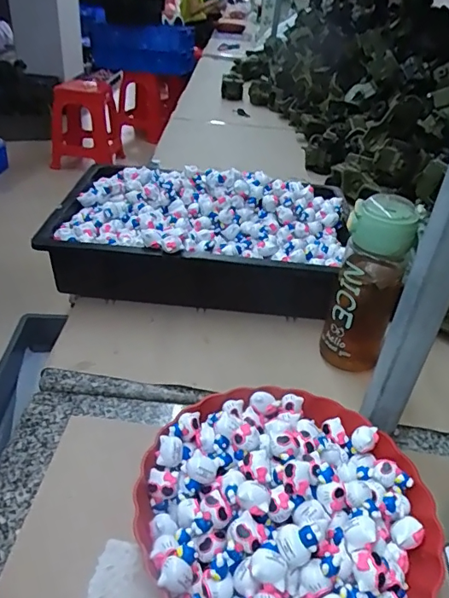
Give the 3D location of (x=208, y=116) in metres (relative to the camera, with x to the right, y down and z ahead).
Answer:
(-0.064, -0.739, 1.924)

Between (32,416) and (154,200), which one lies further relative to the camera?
(154,200)

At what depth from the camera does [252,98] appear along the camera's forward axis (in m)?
2.05

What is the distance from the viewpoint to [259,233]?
0.71 metres

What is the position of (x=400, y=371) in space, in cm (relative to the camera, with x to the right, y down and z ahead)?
(16.5, 6.8, 44.7)

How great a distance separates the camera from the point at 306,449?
425 mm

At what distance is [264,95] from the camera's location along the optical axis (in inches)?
78.95

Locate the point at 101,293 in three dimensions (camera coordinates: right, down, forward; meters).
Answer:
(-0.176, -0.009, 0.679)

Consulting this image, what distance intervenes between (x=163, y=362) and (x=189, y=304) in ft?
0.32

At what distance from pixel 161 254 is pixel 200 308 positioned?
0.364 feet

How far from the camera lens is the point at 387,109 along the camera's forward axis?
1201 millimetres

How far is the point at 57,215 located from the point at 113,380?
30.1cm

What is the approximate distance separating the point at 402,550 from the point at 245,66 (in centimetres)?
265.5

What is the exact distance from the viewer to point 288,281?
0.64 metres

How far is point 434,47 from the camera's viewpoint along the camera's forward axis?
1349 millimetres

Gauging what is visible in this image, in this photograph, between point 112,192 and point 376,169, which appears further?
point 376,169

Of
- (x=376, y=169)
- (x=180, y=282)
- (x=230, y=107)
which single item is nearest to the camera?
(x=180, y=282)

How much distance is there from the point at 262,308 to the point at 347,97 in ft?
4.11

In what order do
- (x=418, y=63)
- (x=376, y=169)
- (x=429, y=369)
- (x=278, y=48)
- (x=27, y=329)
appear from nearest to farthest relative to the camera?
(x=429, y=369)
(x=376, y=169)
(x=418, y=63)
(x=27, y=329)
(x=278, y=48)

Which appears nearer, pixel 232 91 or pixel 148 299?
pixel 148 299

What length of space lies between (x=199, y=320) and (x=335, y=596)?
0.41m

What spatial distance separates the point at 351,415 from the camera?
1.605 feet

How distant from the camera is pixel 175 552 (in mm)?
349
